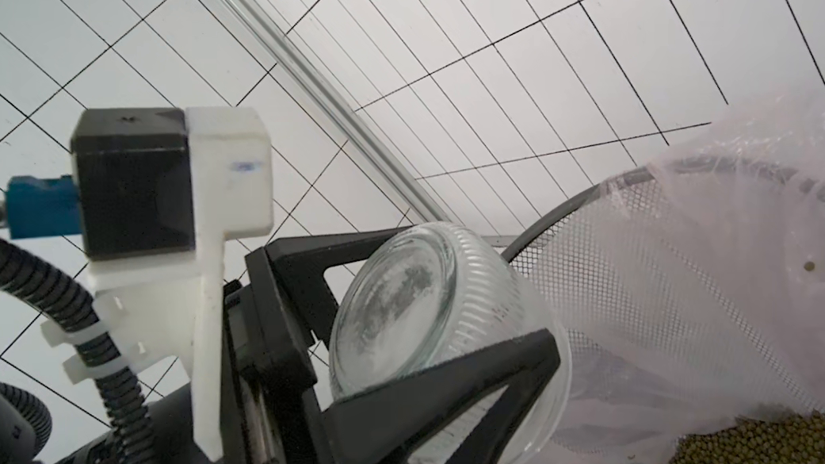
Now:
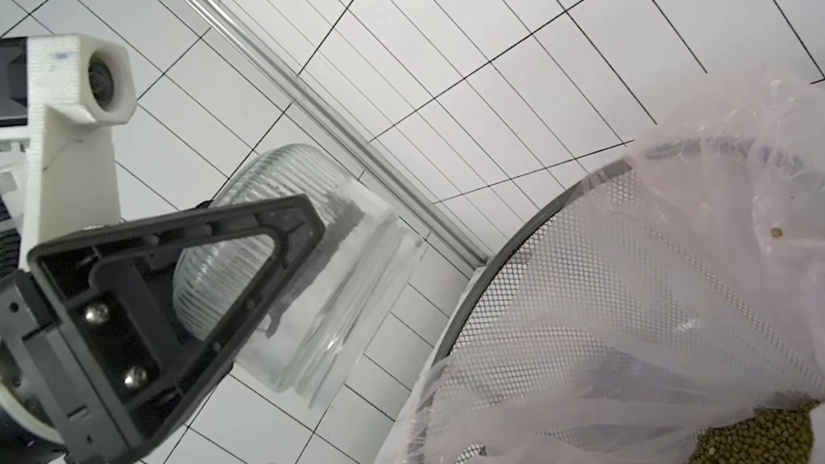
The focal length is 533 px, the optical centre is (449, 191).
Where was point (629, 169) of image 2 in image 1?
[650, 178]
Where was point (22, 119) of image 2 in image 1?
moved
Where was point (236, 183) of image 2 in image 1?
moved
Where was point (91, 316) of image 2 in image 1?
moved
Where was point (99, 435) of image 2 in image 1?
moved
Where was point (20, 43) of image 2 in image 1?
moved
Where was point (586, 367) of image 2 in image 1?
[582, 369]
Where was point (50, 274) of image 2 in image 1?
moved
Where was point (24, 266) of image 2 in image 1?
moved
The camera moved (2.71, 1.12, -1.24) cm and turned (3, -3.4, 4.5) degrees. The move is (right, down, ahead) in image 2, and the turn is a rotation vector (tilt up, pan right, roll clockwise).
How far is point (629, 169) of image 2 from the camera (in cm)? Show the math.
Same point in image 1: (650, 178)
Lens distortion: small
With the camera's turn undone = (650, 178) rotated by (-3, 3.4, -4.5) degrees = (686, 189)
Parallax in x = 686 - 629 = 57 px
Pixels from centre = 686 - 449 = 237 px
Depth = (focal length * move right - pixels from centre * move ahead) / parallax = (533 * 2.71 - 237 * (-1.24)) / 57 = (1444.43 - (-293.88)) / 57 = 1738.31 / 57 = 30.5 cm
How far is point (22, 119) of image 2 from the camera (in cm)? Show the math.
Same point in image 1: it moved, so can't triangulate
Depth by eye ~ 19.1 cm
